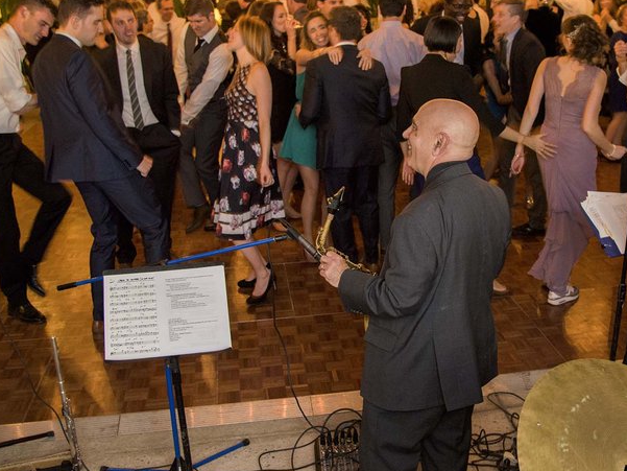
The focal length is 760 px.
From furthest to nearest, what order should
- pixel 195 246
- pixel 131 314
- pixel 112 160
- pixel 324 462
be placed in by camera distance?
pixel 195 246, pixel 112 160, pixel 324 462, pixel 131 314

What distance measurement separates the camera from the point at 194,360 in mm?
4220

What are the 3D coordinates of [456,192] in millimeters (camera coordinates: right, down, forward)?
(416, -125, 2193)

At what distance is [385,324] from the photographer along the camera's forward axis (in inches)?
92.8

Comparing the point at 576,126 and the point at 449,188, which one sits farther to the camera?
the point at 576,126

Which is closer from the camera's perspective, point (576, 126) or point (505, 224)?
point (505, 224)

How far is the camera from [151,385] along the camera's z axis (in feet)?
12.9

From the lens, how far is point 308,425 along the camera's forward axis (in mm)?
3527

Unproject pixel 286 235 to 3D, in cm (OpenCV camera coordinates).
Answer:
(-9, 0, 269)

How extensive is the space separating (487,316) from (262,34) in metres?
2.53

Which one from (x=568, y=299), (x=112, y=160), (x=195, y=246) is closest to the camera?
(x=112, y=160)

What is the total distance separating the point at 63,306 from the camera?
193 inches

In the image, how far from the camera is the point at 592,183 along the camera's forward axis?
175 inches

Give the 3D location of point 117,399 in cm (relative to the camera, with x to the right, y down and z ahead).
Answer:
(-97, 81, 382)

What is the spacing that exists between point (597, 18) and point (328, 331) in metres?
6.31

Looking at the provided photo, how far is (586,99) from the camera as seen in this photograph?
13.9 feet

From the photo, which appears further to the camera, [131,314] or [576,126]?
[576,126]

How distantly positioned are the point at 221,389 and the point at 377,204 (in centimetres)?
176

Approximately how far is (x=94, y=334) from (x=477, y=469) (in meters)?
2.39

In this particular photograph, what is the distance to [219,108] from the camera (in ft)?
17.6

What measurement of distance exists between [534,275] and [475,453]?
177cm

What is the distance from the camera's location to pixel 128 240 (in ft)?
17.4

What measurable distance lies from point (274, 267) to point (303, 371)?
152 centimetres
